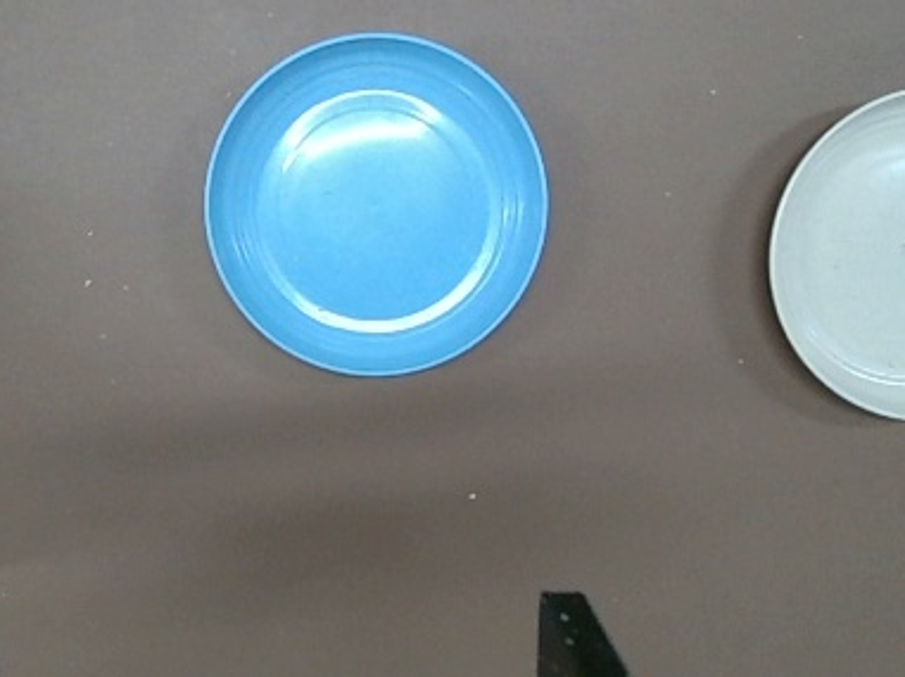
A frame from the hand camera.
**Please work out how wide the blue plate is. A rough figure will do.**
20 cm

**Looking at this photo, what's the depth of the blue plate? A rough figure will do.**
55 cm

